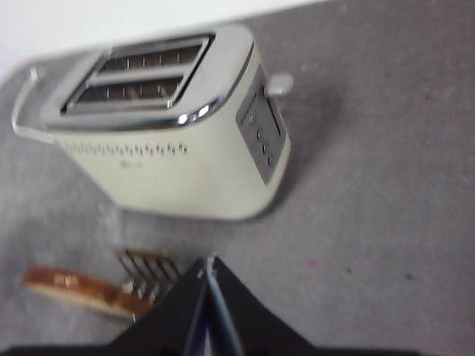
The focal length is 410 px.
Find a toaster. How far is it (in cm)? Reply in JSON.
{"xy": [174, 164], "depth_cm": 40.9}
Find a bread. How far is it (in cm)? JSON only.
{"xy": [78, 287], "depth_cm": 33.7}
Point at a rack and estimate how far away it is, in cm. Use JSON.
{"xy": [149, 269], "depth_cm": 47.6}
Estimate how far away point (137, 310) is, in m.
0.36
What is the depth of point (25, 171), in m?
0.75
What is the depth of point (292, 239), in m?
0.45
